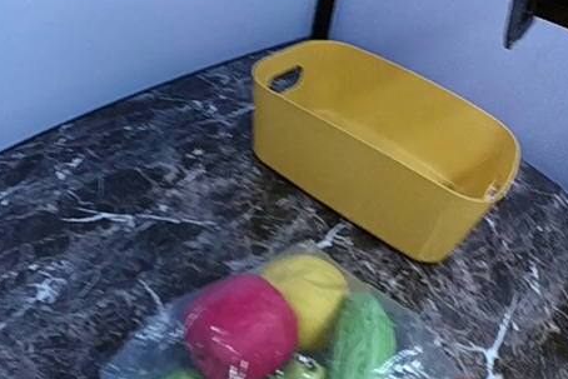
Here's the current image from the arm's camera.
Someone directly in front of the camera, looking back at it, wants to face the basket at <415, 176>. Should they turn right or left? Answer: Left.
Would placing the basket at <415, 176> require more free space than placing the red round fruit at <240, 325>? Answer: Yes.
